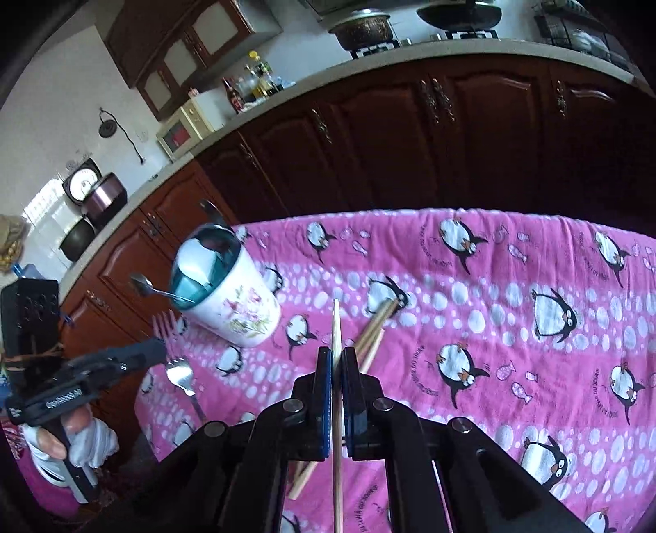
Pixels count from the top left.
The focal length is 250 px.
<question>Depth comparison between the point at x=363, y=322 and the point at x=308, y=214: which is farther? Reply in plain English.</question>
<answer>The point at x=308, y=214 is the more distant one.</answer>
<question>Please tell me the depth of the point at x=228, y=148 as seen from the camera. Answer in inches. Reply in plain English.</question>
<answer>Approximately 39.1 in.</answer>
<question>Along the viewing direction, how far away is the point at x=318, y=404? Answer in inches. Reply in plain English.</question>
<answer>Approximately 3.1 in.</answer>
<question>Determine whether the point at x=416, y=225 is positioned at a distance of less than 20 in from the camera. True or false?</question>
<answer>true</answer>
